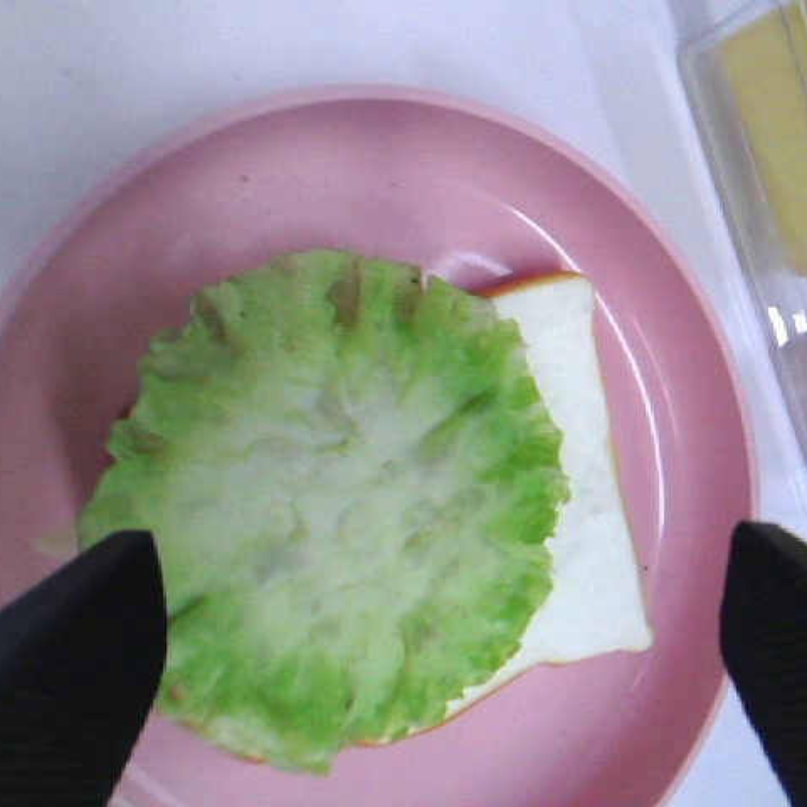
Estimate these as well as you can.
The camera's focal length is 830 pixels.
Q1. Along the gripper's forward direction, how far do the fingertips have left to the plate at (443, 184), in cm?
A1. 12.1 cm

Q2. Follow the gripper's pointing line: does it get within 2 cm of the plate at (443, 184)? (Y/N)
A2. N

